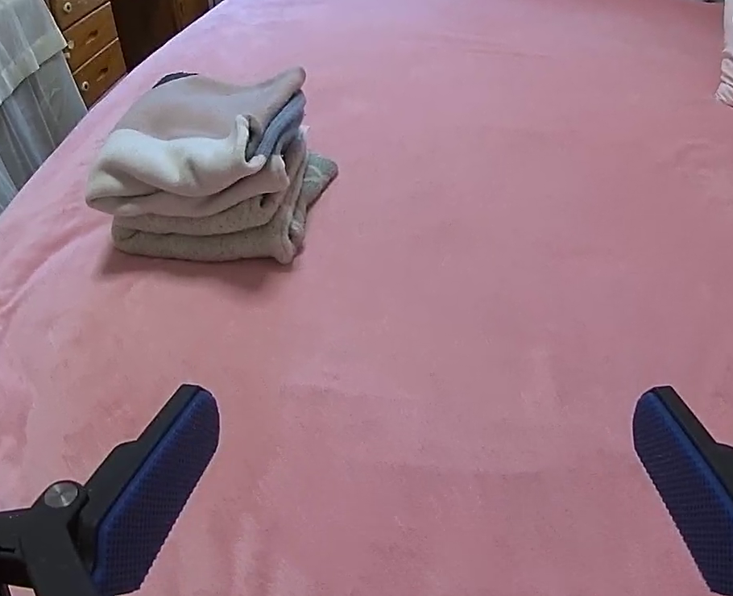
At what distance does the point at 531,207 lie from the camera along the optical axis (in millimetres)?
573

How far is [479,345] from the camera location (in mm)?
448

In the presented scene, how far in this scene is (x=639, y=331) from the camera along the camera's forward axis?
1.454 feet

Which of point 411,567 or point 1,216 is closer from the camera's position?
point 411,567

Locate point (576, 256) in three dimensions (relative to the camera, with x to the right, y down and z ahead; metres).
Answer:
(0.233, -0.044, 0.515)

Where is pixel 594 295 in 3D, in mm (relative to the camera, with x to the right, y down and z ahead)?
(236, 1, 477)

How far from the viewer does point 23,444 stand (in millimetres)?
381

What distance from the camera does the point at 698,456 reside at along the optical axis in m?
0.079

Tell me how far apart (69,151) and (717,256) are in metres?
0.964

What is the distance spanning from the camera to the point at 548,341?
0.445 meters

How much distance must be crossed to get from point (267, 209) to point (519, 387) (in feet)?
0.988

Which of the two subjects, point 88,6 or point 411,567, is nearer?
point 411,567

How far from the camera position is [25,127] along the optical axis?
1070 millimetres

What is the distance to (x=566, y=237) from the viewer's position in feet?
1.756

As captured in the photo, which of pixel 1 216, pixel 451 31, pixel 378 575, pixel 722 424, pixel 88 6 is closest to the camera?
pixel 378 575

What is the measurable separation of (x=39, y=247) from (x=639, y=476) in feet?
2.337

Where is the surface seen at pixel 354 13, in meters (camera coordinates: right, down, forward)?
(-0.044, -0.676, 1.047)

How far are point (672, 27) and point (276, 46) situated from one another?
107.0 cm

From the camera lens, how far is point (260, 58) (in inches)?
34.75

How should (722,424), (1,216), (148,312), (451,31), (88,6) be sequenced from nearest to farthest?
(722,424) < (148,312) < (1,216) < (451,31) < (88,6)

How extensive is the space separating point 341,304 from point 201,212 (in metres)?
0.176

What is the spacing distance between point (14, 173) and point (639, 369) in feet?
4.692
